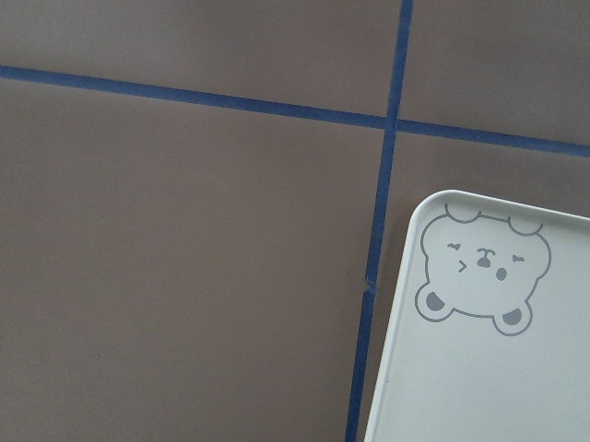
how far away is the spot at 70,377 from the camera in this shot
(Unit: centimetres) Digits only.
Answer:
34.8
the depth at the spot at 274,347 (centimetres)? Digits only.
Answer:
35.5
how far between the spot at 274,347 and the spot at 100,337
(Unit: centimetres) Digits only.
Answer:
14.2
Please determine how far apart the spot at 150,296 and the spot at 353,283 are. (Unit: centimetres) Digits only.
Answer:
16.7
